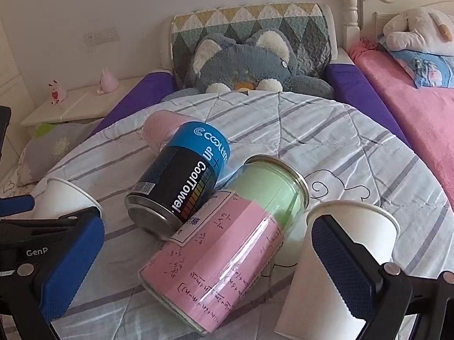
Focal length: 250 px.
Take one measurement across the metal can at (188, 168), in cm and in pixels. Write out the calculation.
True span ≈ 12.2 cm
Endpoints: (142, 228), (219, 130)
Apparent span = √((219 − 142)² + (228 − 130)²) = 125 px
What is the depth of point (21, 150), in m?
1.581
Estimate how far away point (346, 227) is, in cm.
12.6
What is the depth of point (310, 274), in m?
0.123
